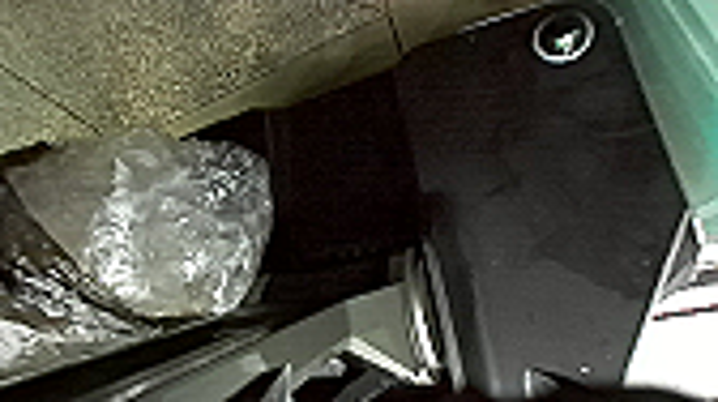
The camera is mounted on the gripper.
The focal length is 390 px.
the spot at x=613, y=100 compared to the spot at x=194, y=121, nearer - the spot at x=613, y=100
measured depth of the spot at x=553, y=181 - 37.2 centimetres
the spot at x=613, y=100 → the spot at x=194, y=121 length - 82.9 centimetres
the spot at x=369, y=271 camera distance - 35.1 centimetres
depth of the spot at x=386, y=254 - 37.6 centimetres
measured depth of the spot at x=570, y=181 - 36.7 centimetres
